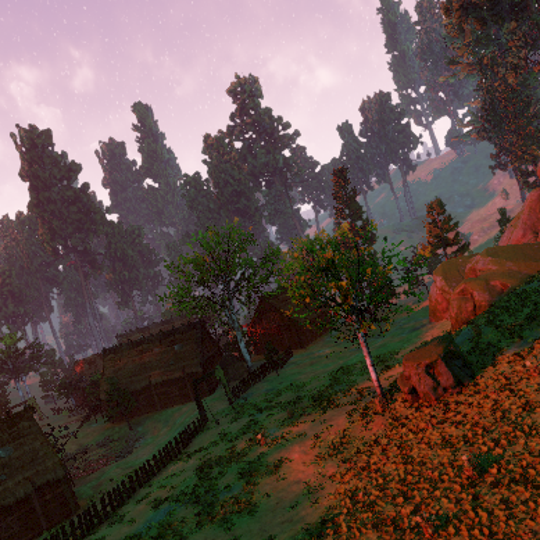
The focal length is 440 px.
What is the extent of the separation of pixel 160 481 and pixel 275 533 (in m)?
12.0

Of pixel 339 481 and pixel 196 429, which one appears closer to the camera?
pixel 339 481

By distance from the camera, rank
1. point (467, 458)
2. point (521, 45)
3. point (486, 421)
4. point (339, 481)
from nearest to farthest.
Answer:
point (467, 458) → point (486, 421) → point (339, 481) → point (521, 45)

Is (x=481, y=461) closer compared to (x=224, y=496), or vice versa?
(x=481, y=461)

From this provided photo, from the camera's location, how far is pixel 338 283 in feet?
74.4

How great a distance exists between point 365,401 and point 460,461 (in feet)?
34.9

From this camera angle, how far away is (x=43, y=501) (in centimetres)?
3068

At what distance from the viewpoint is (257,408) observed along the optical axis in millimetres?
35086

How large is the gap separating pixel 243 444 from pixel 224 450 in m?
1.41

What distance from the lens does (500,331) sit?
82.0 feet

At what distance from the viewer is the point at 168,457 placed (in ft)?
107

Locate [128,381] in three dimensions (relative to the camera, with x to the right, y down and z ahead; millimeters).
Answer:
(-15709, 12529, 49299)

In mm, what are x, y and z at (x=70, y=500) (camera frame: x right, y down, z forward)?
(-14281, 16600, 31404)

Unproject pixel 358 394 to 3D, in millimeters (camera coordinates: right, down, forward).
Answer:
(5981, 8456, 29274)

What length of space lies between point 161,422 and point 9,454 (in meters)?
16.5

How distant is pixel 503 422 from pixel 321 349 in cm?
3679

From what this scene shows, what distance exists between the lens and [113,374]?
167 feet

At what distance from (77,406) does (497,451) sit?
59140 mm

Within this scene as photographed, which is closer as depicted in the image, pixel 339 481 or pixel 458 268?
pixel 339 481

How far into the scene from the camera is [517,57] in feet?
229

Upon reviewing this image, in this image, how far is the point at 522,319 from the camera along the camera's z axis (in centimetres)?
2467

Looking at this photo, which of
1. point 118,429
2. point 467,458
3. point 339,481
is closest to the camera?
point 467,458

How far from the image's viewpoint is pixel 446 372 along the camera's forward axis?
21.8 m
